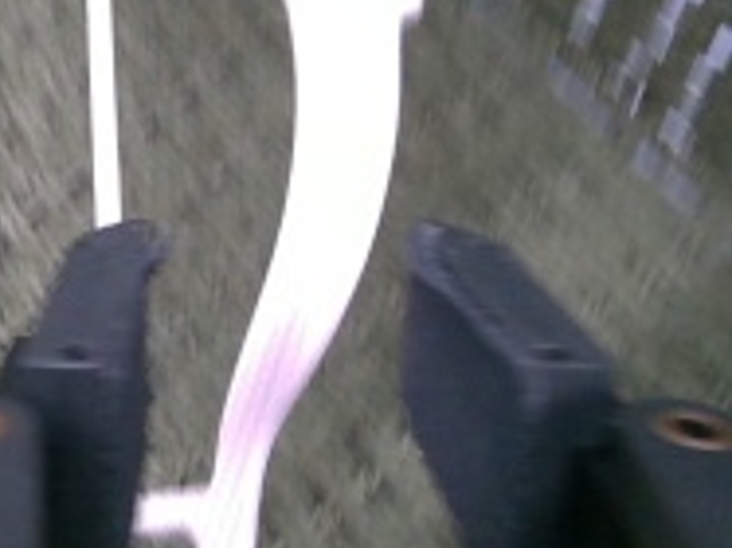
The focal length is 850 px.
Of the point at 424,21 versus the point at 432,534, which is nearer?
the point at 432,534

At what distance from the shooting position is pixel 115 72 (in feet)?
0.703

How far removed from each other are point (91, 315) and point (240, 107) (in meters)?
0.139

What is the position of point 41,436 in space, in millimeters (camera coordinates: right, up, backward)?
(-27, -14, -68)

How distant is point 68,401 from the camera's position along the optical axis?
0.236 ft

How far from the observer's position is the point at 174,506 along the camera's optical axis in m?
0.188

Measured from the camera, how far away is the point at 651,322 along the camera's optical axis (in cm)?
19.9

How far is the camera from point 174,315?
199 mm

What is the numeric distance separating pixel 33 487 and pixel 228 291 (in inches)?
5.51

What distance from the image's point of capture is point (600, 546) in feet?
0.252

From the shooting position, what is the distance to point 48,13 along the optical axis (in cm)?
21.9

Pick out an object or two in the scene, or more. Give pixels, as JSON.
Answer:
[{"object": "cream plastic hanger", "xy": [338, 25]}]

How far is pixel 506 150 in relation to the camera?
0.688 ft

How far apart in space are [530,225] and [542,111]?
1.13 inches

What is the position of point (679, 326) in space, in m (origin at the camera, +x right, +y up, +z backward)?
(0.065, -0.011, -0.199)

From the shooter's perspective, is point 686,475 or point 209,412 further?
point 209,412

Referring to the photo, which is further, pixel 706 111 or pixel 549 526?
pixel 706 111
